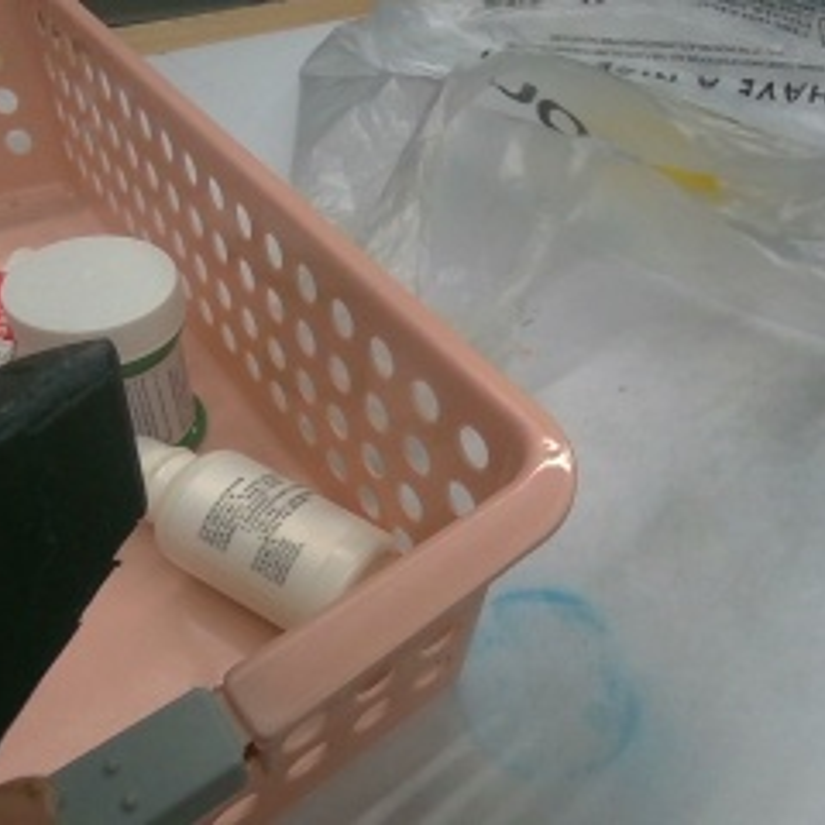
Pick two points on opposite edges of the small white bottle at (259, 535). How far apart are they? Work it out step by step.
Real span ≈ 2.9 cm
Endpoints: (226, 593), (291, 480)
Span in the image = √((291 - 226)² + (593 - 480)²) = 130 px
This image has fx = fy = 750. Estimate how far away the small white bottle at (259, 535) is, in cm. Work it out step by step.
Depth = focal length × real span / span in the image = 750 × 2.9 / 130 = 16.7 cm
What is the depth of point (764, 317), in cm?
29.4
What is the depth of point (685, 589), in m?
0.202
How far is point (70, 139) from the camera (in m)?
0.282
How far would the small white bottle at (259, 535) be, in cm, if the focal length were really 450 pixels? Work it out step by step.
Depth = focal length × real span / span in the image = 450 × 2.9 / 130 = 10.0 cm
